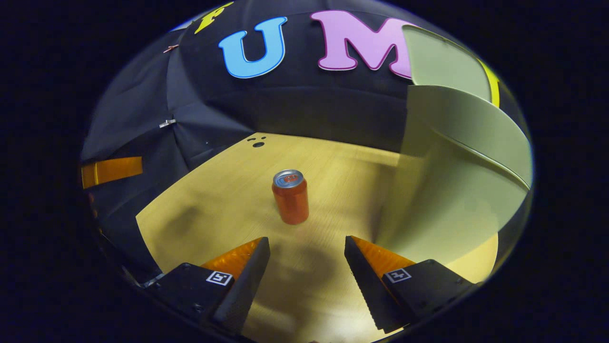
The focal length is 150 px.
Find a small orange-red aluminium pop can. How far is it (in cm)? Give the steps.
Position in the image: (290, 196)
Endpoints: (275, 198), (307, 196)
Span in pixels = √((307 − 275)² + (198 − 196)²) = 32 px
Physical span ≈ 5.9 cm
Distance from the camera = focal length × physical span / span in pixels = 150 × 5.9 / 32 = 27.7 cm
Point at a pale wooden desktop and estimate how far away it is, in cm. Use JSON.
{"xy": [224, 190], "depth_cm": 42.8}
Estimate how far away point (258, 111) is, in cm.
62.7
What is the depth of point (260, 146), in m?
0.659
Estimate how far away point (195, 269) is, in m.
0.063
